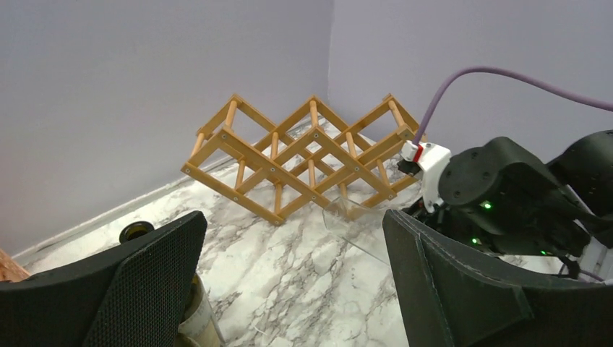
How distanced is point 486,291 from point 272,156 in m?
0.534

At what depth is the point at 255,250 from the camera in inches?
24.31

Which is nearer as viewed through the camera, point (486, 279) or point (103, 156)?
point (486, 279)

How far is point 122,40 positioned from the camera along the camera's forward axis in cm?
55.3

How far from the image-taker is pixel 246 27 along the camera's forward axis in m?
0.712

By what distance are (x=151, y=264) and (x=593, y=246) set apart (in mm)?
841

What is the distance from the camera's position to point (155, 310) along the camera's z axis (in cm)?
10.0

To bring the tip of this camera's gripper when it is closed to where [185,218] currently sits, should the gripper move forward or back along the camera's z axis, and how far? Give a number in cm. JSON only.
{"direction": "back", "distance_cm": 2.2}

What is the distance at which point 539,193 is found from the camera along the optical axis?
0.246 meters

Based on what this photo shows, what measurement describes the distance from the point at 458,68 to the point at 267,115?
19.72 inches

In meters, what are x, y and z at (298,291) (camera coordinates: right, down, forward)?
(-0.020, 0.202, 0.553)

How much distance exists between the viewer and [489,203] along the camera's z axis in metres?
0.248

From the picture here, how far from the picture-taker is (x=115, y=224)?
2.175 ft

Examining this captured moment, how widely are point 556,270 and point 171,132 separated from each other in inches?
33.17

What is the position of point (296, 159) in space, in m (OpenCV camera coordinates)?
(-0.034, -0.048, 0.838)

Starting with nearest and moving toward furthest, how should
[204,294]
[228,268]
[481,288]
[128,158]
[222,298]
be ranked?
[481,288] < [204,294] < [222,298] < [228,268] < [128,158]

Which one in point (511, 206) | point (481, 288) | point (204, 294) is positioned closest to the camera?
point (481, 288)

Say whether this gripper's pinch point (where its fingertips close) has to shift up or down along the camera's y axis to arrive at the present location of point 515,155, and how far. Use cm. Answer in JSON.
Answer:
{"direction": "up", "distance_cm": 3.5}

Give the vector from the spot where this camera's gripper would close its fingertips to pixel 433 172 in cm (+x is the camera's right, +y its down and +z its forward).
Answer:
(14.5, -2.4, 19.7)

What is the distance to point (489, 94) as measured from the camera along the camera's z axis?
0.676m

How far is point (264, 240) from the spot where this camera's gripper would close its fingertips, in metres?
0.507

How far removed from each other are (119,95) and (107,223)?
27.3cm

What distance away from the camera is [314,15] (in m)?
0.835

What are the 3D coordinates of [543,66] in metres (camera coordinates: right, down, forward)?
(0.443, -0.209, 0.585)

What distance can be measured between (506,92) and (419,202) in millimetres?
454

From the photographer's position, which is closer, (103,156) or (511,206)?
(511,206)

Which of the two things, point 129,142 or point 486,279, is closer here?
point 486,279
